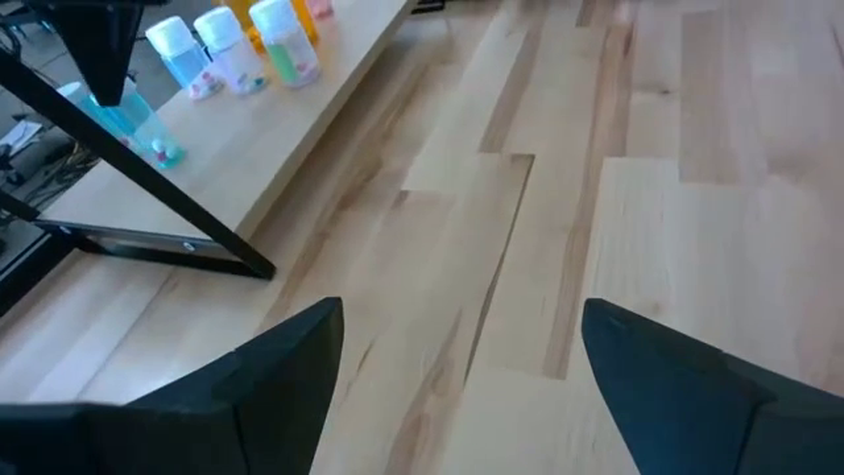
(1) find the forward offset of the shelf board at column 251, row 143 from the fingertips along the approach axis
[A] 2.8 in
[B] 8.8 in
[C] 5.0 in
Solution: B
(2) Is the shelf board at column 251, row 143 on the gripper's right or left side?
[A] left
[B] right
Solution: A
